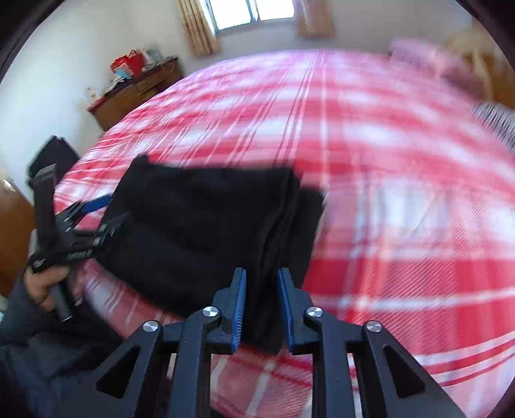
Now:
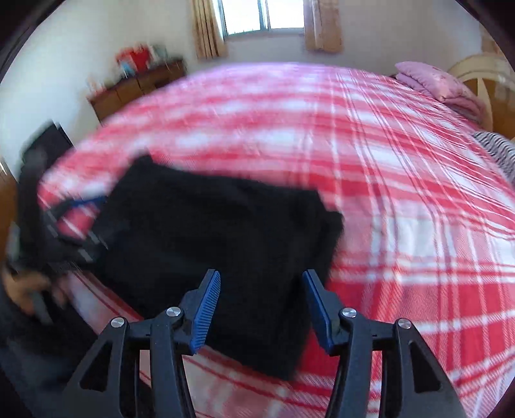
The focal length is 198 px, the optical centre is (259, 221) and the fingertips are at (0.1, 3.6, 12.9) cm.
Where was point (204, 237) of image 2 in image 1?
[197, 222]
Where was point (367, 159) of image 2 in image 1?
[358, 139]
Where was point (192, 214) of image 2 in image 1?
[186, 204]
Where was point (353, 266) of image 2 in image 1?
[337, 243]
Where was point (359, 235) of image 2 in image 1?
[344, 211]
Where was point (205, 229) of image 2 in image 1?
[197, 215]
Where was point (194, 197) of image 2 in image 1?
[187, 189]
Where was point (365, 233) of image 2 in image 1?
[349, 208]
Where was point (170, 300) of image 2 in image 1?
[171, 286]
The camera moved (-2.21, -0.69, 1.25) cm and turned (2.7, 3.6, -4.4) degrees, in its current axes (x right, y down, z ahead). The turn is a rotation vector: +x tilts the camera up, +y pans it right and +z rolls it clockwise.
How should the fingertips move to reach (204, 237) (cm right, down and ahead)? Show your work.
In image 1: (197, 222)
Lens distortion: too large to triangulate
Depth by eye ≈ 14.8 cm
Right of the camera = (x - centre x) · depth / focal length = (204 - 259) · 14.8 / 198 = -4.1 cm
Down from the camera = (y - centre y) · depth / focal length = (237 - 221) · 14.8 / 198 = 1.2 cm
Offset = (right, down, depth) - fingertips = (-4.1, 1.2, 14.8) - (0.1, 3.6, 12.9) = (-4.2, -2.4, 1.9) cm
Between the fingers? no
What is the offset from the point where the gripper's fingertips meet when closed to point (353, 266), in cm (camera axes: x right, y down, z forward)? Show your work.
In image 1: (337, 243)
Lens distortion: too large to triangulate
Depth by eye ≈ 14.3 cm
Right of the camera ≈ 7.5 cm
Down from the camera ≈ 3.7 cm
Offset = (right, down, depth) - fingertips = (7.5, 3.7, 14.3) - (0.1, 3.6, 12.9) = (7.4, 0.1, 1.4) cm
Between the fingers? no
